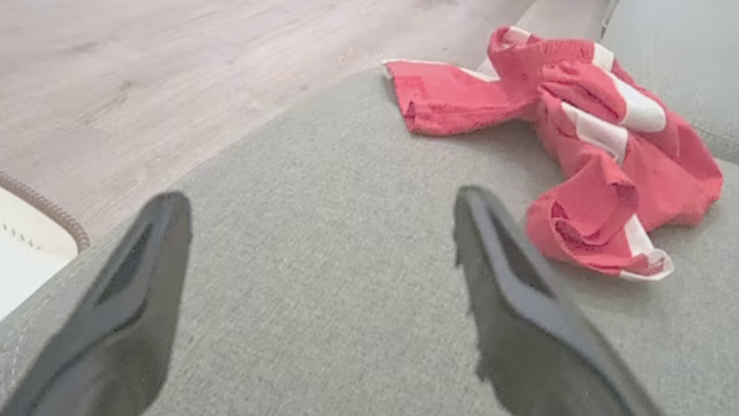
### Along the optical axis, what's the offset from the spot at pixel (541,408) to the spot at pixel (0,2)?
approx. 1.26 m

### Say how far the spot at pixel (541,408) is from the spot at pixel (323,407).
approx. 0.19 m

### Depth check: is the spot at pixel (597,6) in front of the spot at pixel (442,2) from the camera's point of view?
nope

